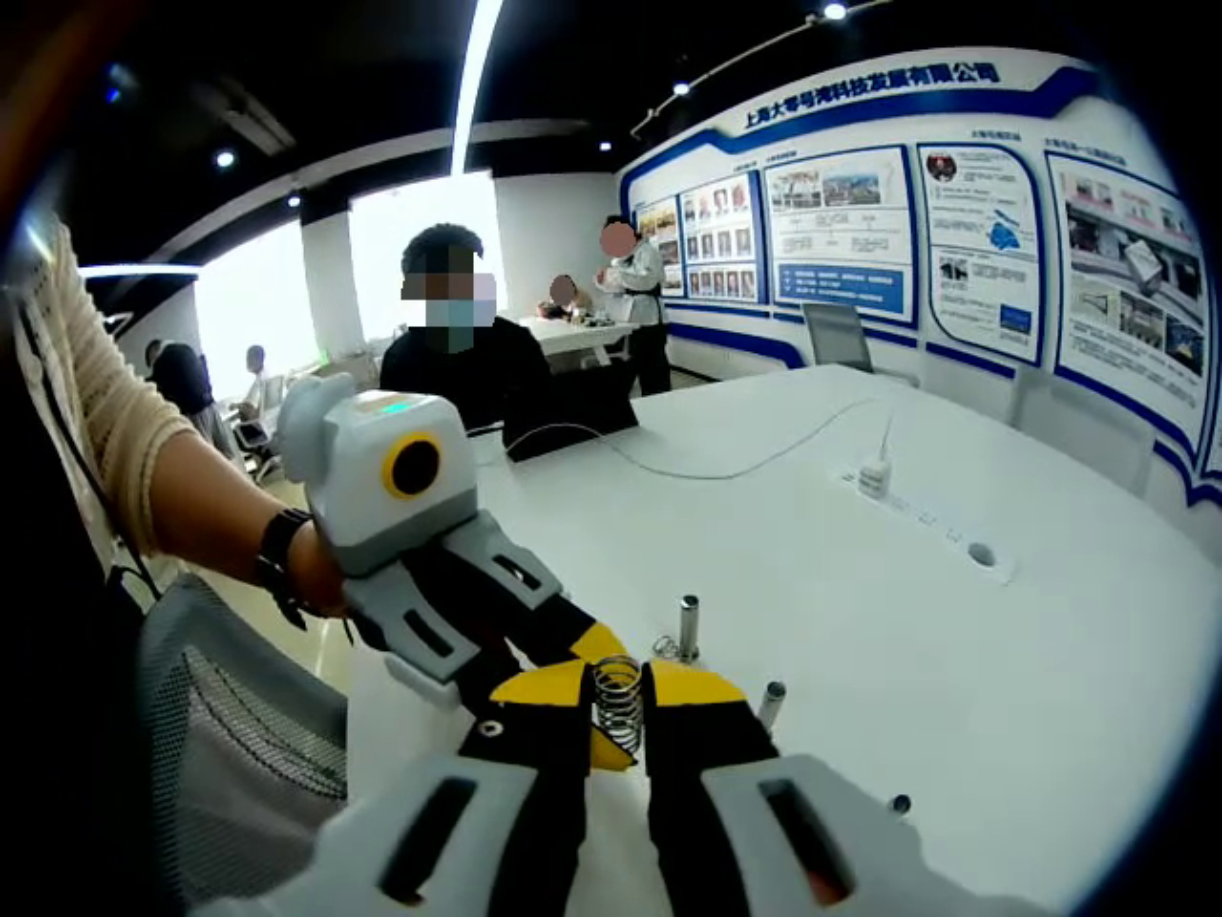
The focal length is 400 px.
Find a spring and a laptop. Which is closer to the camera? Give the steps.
Spring: at (617, 673), depth ≈ 11.3 cm
Laptop: at (587, 396), depth ≈ 62.5 cm
Compare the depths: 11.3 < 62.5
Closer: spring
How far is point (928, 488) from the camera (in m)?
0.420
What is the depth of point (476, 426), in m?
0.810
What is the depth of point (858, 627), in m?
0.261
